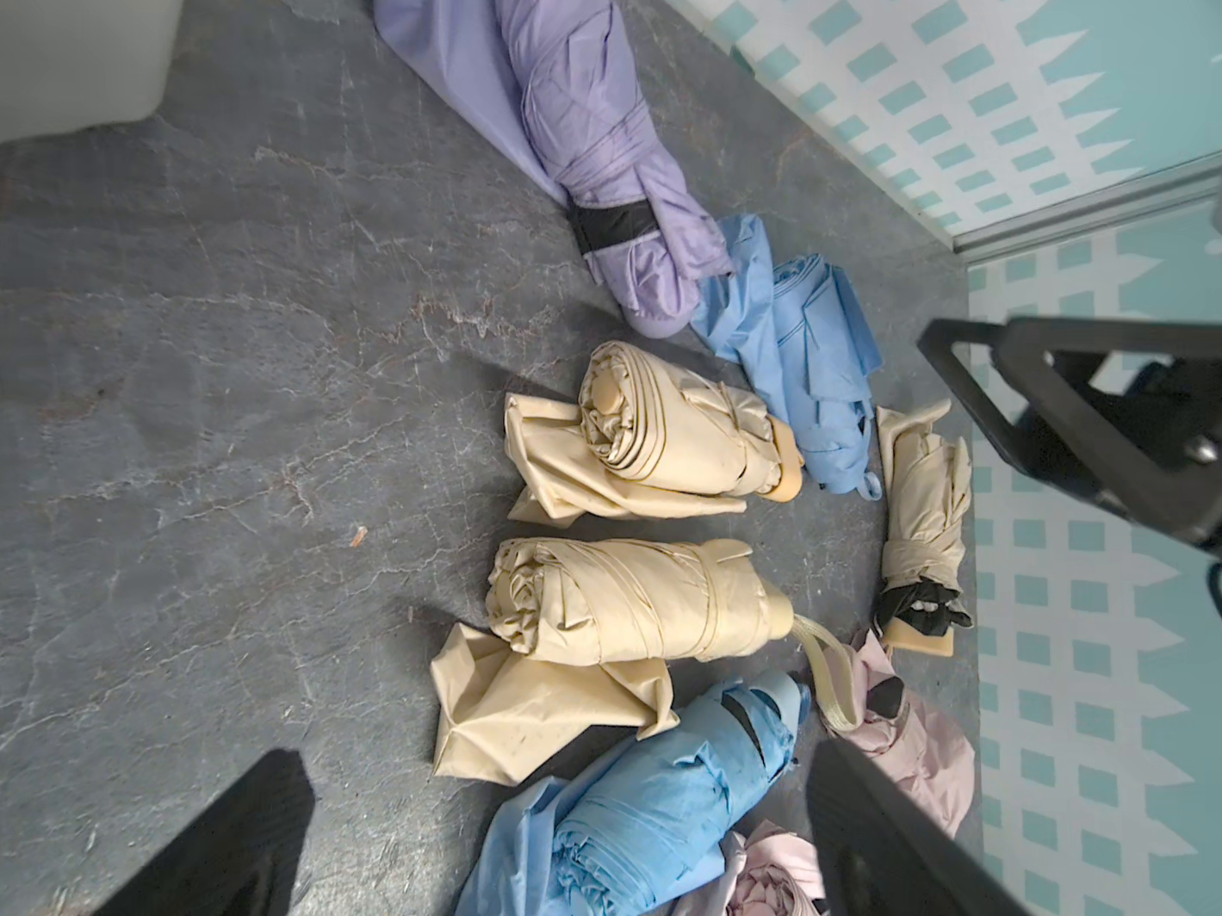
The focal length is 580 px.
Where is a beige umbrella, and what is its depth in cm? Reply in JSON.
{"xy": [925, 464], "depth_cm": 50.4}
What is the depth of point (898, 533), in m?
0.505
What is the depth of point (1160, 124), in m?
0.524
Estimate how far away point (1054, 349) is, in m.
0.199
